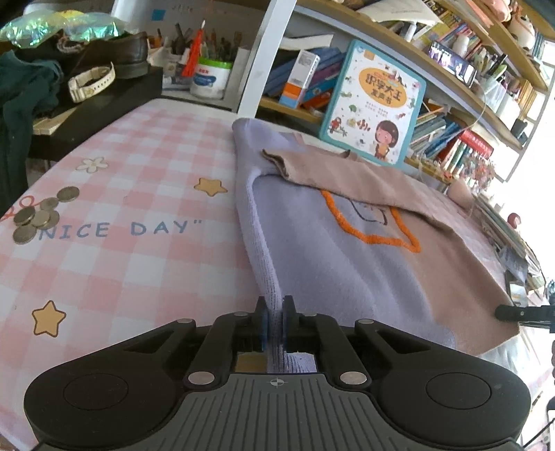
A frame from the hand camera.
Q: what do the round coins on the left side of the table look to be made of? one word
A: Metal
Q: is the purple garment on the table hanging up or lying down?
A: It's lying down on the table.
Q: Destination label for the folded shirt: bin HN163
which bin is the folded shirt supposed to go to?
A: Bin HN163
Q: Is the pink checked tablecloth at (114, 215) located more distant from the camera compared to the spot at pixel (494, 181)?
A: No.
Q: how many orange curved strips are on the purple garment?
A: There is one orange curved strip.
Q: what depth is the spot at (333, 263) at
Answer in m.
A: 0.203 metres.
